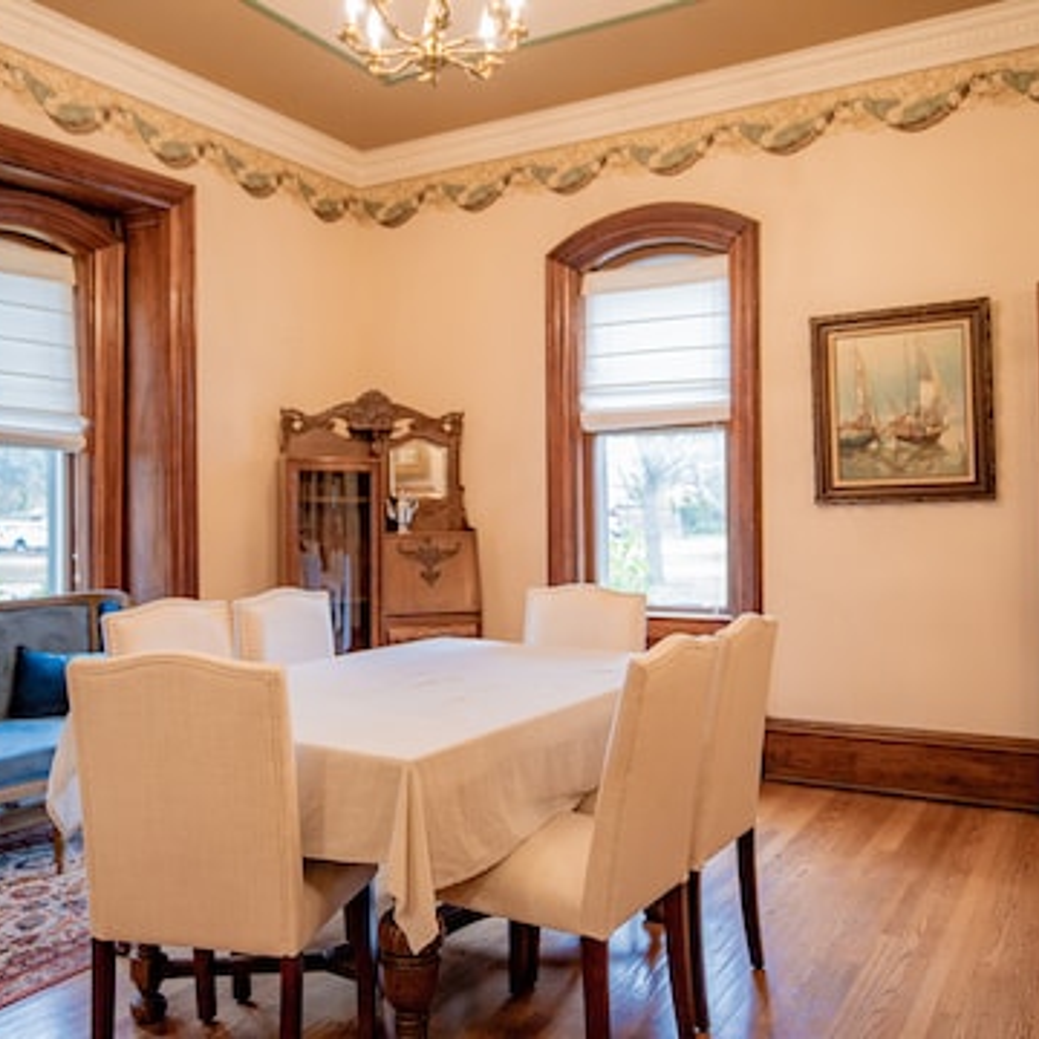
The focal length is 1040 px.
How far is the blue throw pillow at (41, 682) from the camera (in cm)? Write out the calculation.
Endpoints: (45, 650), (36, 718)
Physical size ≈ 26.8 cm
Apparent size = sqrt((45 - 36)^2 + (718 - 650)^2) = 69 px
Depth = focal length * physical size / apparent size = 1040 * 26.8 / 69 = 403.9 cm
